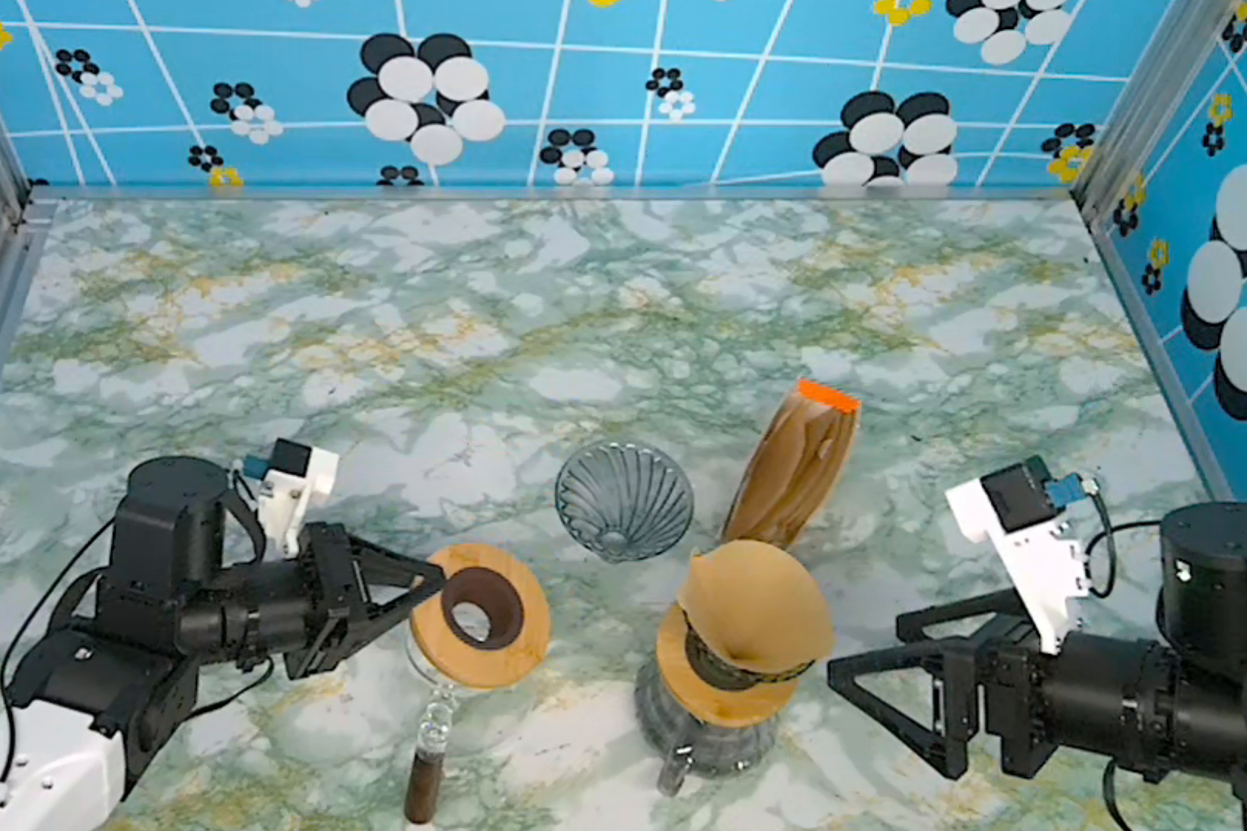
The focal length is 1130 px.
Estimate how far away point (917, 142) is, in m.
1.217
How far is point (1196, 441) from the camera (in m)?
1.091
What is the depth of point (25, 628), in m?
0.641
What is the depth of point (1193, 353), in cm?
110.2
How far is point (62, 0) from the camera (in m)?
1.084
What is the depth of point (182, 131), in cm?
121.3
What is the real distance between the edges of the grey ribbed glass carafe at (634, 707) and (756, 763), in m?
0.094
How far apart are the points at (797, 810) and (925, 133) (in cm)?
71.1
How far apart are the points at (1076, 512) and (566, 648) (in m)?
0.447
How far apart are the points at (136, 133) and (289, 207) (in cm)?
17.9
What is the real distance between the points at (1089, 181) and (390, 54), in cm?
76.7
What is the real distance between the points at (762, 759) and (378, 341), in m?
0.505
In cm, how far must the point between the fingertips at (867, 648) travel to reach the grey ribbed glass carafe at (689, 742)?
19.6
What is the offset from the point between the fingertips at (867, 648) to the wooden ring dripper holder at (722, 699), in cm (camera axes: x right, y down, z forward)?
-5.4, 7.7, 13.5
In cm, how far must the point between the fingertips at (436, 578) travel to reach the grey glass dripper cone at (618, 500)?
23.5
